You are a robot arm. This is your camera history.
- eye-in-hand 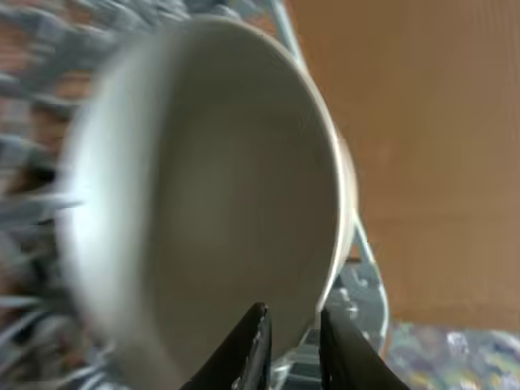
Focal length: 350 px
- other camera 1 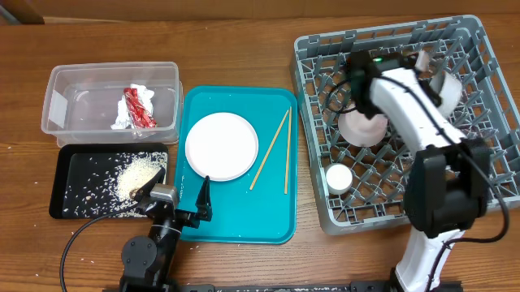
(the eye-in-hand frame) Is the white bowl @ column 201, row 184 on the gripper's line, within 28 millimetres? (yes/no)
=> no
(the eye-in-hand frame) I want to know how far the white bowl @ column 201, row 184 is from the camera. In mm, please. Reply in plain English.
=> It's roughly 169 millimetres from the lens.
